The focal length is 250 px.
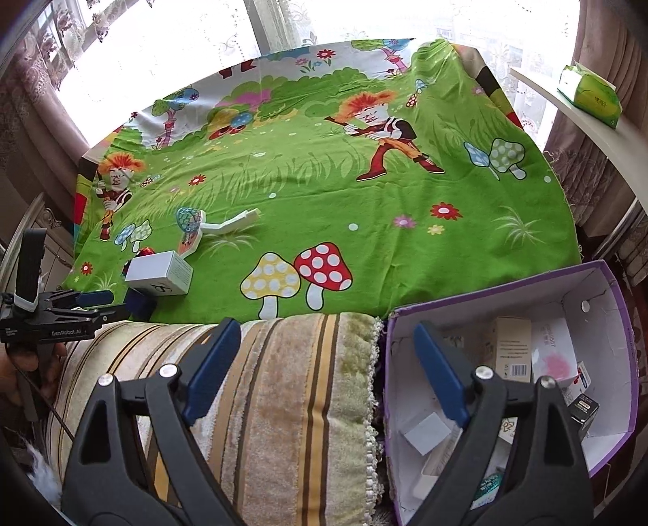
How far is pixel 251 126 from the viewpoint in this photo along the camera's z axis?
47.8 cm

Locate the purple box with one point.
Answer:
(608, 291)

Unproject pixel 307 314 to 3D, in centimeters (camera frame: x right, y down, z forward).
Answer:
(-1.8, 5.6, 21.8)

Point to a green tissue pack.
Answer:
(589, 95)

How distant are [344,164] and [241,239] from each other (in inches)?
6.68

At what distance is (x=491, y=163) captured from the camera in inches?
10.48

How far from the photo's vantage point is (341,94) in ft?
1.446

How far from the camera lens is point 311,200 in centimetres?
29.9

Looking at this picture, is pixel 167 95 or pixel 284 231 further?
pixel 167 95

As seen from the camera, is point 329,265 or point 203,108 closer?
point 329,265

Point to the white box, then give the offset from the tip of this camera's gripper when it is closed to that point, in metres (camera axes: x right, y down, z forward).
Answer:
(158, 271), offset (-0.187, -0.015, 0.098)

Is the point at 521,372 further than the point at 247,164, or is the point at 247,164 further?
the point at 247,164

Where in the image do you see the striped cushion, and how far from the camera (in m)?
(284, 384), 0.128 m

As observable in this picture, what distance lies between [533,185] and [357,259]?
0.250 meters

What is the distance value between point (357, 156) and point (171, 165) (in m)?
0.430

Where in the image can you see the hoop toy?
(190, 227)

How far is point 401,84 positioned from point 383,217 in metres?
0.329

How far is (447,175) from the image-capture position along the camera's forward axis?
287mm

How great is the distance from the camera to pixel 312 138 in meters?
0.390

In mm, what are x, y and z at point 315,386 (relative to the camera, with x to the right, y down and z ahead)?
(-7, 80, 133)

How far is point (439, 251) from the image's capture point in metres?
0.222

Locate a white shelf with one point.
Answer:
[615, 142]

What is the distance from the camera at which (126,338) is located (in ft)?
0.543
